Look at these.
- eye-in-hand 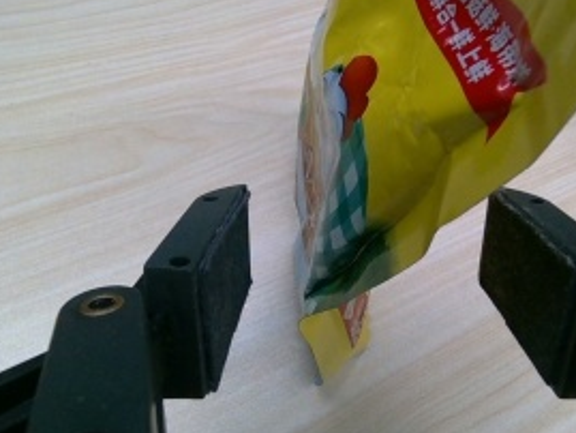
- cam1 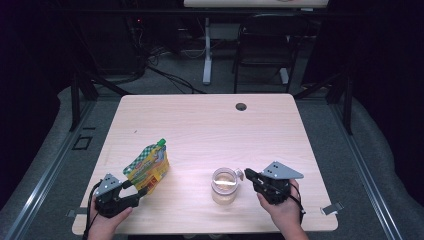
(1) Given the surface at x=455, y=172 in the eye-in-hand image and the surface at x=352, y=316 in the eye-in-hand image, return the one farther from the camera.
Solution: surface at x=352, y=316 in the eye-in-hand image
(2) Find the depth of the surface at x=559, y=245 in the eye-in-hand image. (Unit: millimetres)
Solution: 76
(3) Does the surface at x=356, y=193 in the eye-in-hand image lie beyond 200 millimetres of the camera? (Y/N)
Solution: N
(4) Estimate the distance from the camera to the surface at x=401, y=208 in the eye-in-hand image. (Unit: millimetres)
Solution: 81
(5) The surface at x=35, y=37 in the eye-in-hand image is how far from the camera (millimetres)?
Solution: 255
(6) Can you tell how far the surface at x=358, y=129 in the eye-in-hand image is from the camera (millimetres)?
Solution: 85
